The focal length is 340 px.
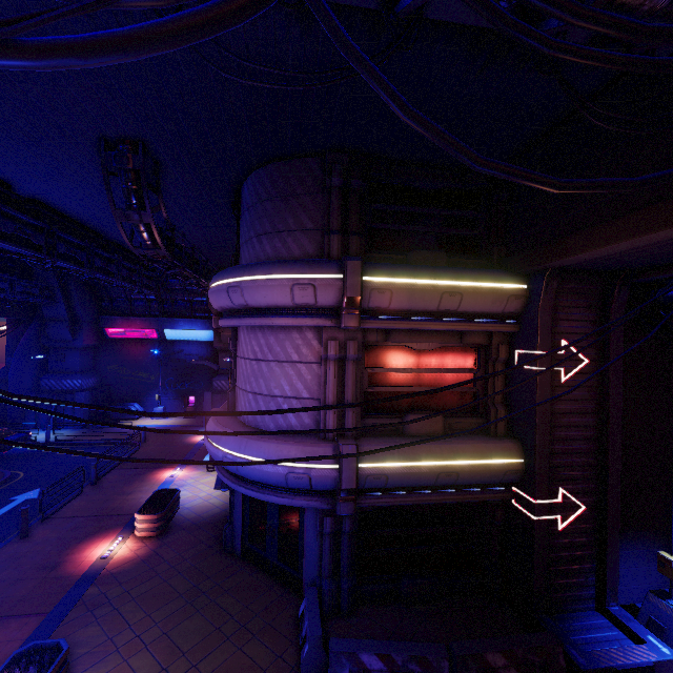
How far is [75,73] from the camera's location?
688cm

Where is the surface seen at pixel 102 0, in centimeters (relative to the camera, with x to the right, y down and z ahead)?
(-169, -243, 243)

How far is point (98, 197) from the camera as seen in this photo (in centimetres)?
1315

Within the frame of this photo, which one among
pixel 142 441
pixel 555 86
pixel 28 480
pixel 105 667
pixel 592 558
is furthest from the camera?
pixel 142 441

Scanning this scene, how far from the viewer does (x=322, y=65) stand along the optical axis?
21.5 feet

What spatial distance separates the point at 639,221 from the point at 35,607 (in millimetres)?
16542

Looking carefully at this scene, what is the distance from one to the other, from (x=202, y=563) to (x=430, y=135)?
13.2 m

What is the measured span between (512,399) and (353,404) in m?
8.57

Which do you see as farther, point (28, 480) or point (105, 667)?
point (28, 480)

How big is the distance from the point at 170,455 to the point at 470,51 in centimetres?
2280

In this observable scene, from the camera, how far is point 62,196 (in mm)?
13133

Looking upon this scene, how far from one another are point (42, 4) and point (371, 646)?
13.3 metres

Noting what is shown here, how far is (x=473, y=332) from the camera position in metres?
9.83

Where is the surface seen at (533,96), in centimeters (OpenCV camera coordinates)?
(423, -516, 723)

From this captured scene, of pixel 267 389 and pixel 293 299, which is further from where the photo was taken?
pixel 267 389

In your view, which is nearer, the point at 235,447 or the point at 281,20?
the point at 281,20

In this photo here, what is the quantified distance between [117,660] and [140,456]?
14357mm

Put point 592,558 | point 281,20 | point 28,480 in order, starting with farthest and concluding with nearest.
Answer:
point 28,480, point 592,558, point 281,20

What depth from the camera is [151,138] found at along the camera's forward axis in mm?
9109

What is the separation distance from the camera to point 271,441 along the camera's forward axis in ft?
28.8

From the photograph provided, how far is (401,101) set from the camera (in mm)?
3045

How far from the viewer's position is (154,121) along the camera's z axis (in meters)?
8.39

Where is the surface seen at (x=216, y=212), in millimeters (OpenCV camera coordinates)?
(-5205, -5341, 14547)
